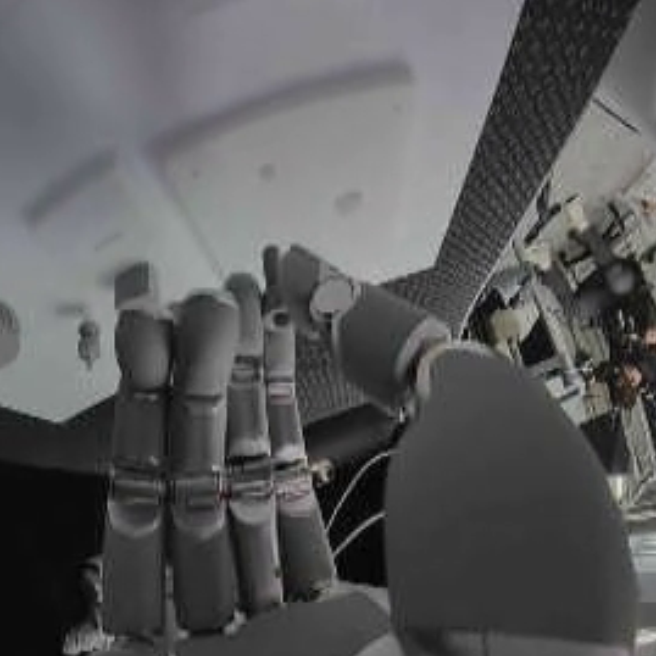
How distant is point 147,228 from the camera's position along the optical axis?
14.9 centimetres

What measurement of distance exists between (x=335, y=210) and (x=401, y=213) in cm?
4.8

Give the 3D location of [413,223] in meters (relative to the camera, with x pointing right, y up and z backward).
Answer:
(0.059, 0.060, -0.223)

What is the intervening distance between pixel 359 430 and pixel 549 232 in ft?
5.400

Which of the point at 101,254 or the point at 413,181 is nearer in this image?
the point at 101,254

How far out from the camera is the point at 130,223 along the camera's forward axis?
14.1cm

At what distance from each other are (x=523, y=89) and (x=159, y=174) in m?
0.187

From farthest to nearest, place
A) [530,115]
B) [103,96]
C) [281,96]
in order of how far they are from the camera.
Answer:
[530,115] → [281,96] → [103,96]

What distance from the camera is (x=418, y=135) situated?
15.9 cm

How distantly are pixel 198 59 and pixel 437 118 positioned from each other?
0.372 feet

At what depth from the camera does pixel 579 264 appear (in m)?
2.019

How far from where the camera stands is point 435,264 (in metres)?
0.287

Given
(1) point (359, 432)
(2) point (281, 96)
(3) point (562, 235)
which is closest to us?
(2) point (281, 96)

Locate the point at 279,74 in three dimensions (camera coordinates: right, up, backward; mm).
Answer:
(-19, 80, -116)

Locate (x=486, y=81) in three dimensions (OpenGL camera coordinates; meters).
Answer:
(0.076, 0.102, -0.139)

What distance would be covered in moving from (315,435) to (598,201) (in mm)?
2086

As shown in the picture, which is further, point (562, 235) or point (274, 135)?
point (562, 235)

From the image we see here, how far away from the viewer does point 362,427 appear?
133.2 centimetres

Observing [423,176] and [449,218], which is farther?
[449,218]

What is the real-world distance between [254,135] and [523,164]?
0.603ft

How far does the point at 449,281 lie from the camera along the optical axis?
12.78 inches

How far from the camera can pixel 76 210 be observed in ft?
0.398

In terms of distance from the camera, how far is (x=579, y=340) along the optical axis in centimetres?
221.2
